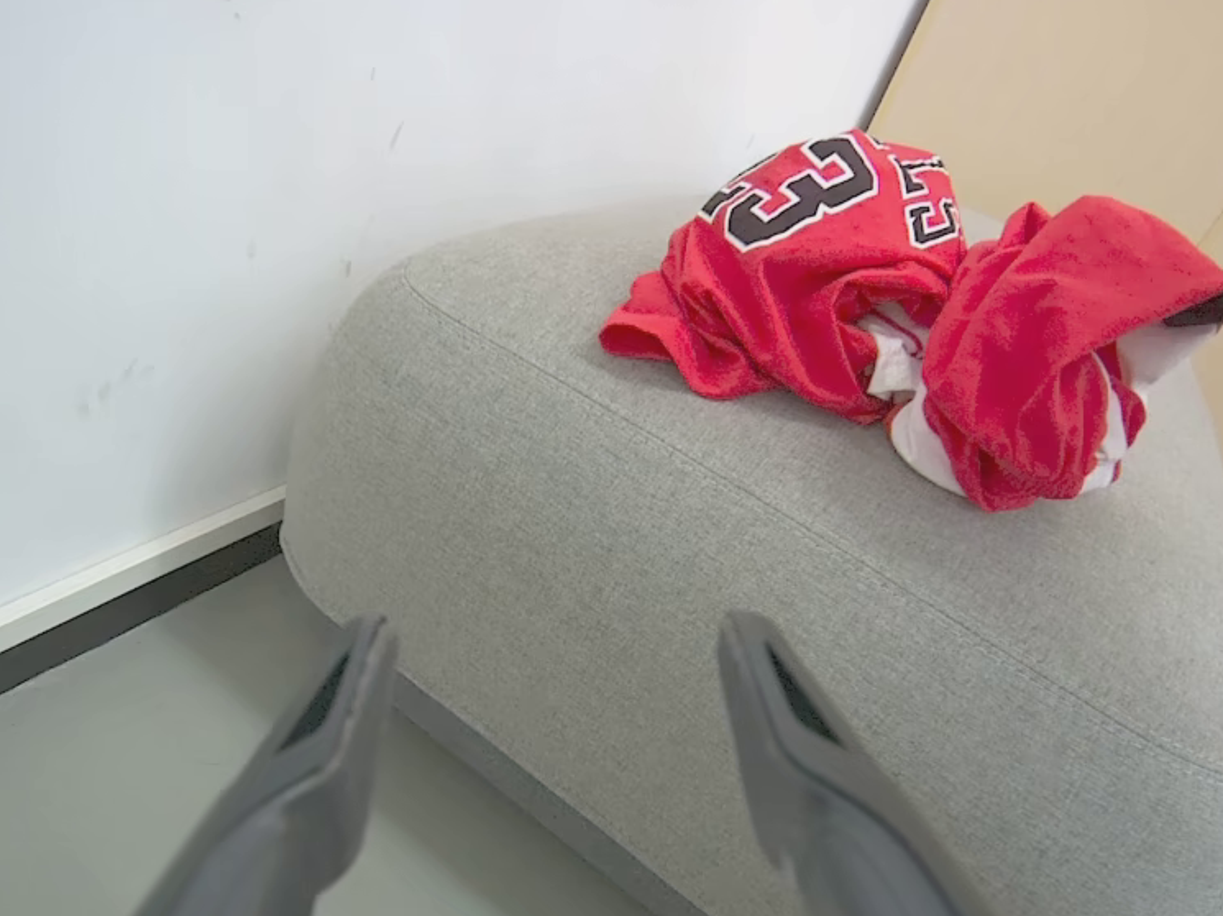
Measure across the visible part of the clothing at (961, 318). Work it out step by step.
True span: about 21.7 cm
Opposite edges: (699, 213), (1134, 388)
Apparent span = sqrt((1134 - 699)^2 + (388 - 213)^2) = 469 px
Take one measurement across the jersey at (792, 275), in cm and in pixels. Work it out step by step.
True span: about 14.6 cm
Opposite edges: (732, 396), (863, 134)
Apparent span = sqrt((863 - 732)^2 + (396 - 134)^2) = 293 px
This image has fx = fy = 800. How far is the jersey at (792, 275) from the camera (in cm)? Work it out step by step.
Distance = focal length * true span / apparent span = 800 * 14.6 / 293 = 39.9 cm
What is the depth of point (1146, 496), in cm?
42.7
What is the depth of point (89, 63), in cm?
36.9
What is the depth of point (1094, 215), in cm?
32.1
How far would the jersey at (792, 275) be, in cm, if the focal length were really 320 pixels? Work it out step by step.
Distance = focal length * true span / apparent span = 320 * 14.6 / 293 = 15.9 cm
